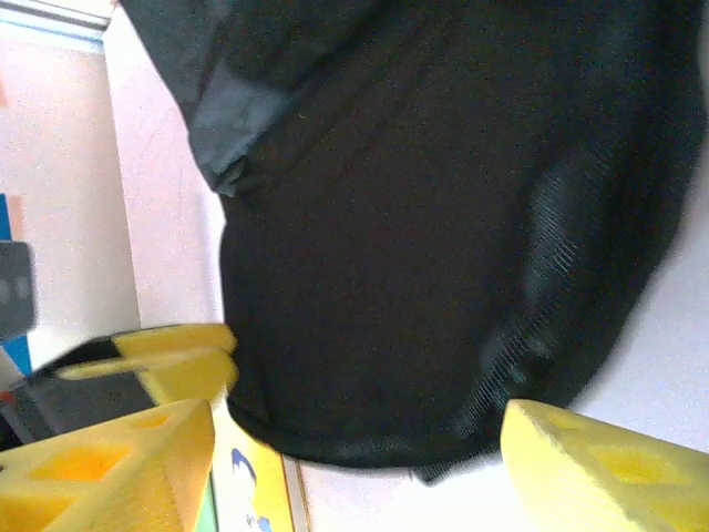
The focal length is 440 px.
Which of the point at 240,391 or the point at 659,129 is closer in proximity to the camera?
the point at 659,129

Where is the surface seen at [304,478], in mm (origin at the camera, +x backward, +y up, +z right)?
(-350, -172, -39)

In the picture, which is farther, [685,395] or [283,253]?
[283,253]

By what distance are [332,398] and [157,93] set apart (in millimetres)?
422

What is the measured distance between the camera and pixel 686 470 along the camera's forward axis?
0.06 metres

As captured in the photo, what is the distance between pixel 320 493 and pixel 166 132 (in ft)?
1.31

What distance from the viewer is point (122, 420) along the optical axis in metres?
0.08

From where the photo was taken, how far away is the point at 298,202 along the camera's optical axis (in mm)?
255

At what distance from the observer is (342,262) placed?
0.755ft

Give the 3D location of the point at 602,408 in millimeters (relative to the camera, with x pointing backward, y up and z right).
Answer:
(-179, -59, 104)

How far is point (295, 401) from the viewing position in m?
0.24

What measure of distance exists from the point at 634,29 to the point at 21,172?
0.68 metres

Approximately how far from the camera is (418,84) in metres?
0.18

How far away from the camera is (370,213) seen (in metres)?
0.21

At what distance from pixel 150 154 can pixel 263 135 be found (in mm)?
328

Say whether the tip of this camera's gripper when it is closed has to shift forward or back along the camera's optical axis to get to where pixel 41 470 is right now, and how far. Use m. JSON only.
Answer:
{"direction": "back", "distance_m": 0.029}

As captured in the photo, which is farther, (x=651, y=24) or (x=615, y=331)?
(x=615, y=331)

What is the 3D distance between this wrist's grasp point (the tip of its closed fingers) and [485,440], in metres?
0.10

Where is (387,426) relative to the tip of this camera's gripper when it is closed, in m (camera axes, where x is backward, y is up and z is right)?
(-0.111, -0.042, 0.015)

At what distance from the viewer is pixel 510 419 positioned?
0.09 meters

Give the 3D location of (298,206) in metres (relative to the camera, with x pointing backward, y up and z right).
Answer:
(-0.255, 0.035, -0.031)

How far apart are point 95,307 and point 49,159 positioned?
21.3cm

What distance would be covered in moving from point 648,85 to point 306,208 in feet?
0.55

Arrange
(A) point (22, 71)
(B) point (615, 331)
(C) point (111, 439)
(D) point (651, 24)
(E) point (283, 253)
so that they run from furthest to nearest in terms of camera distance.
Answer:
(A) point (22, 71), (E) point (283, 253), (B) point (615, 331), (D) point (651, 24), (C) point (111, 439)

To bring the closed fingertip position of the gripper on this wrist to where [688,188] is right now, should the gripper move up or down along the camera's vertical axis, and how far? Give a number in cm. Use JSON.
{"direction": "up", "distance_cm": 6.0}

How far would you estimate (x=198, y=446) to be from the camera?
8.7 centimetres

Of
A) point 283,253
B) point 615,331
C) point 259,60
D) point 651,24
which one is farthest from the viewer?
point 283,253
